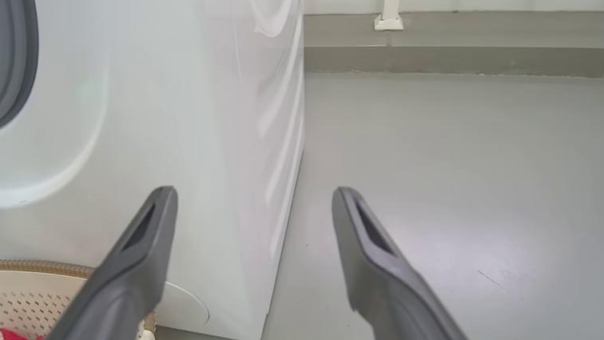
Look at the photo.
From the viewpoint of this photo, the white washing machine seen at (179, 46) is 22.0cm away.
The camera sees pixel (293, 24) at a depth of 50.3cm.
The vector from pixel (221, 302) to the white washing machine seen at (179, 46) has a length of 27.8cm.
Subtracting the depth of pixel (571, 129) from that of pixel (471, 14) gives 24.3cm.
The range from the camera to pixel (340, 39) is 96.7cm.
